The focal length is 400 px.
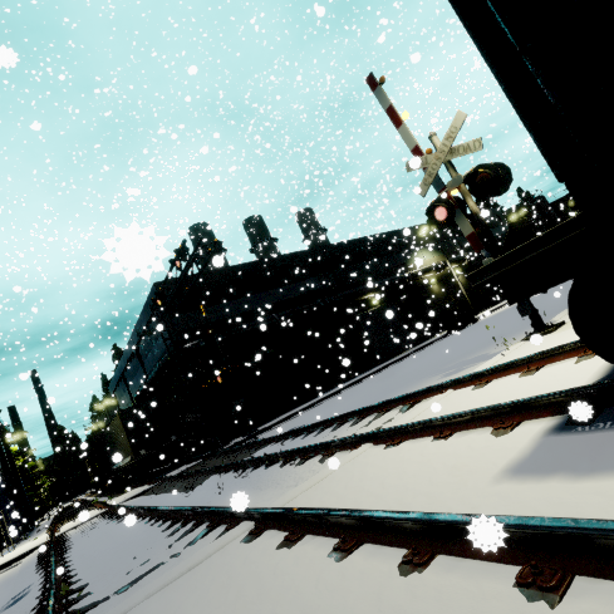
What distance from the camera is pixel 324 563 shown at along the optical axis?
9.23 feet

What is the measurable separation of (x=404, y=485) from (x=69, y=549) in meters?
11.2

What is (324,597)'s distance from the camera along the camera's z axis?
7.86 feet

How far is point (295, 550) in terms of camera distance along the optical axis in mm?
3246

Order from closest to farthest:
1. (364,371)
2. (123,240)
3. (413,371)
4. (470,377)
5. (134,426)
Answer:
1. (123,240)
2. (470,377)
3. (413,371)
4. (134,426)
5. (364,371)

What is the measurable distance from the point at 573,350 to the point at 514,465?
3.08 m

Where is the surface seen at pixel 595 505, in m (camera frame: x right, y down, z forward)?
(1.50, 1.03, 2.05)

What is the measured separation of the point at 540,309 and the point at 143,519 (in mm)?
17051

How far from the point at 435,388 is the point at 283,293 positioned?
2356 centimetres

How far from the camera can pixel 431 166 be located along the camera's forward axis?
9.50m

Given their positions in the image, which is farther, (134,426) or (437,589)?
(134,426)

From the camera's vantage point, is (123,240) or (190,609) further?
(190,609)

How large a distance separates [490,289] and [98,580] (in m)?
45.2

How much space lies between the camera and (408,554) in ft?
7.70

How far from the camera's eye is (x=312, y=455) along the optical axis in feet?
23.8

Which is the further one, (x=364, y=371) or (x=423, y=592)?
(x=364, y=371)

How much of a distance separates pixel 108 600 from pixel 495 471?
4441 millimetres

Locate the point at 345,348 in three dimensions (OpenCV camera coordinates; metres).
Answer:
(3.02, 3.28, 31.00)

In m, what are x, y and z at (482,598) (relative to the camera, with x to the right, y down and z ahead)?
(0.79, 1.31, 1.77)

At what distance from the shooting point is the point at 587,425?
3075 millimetres

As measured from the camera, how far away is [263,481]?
768 cm

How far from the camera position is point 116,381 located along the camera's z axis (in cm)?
4387

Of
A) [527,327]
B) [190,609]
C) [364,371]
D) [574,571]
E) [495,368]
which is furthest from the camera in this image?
[364,371]
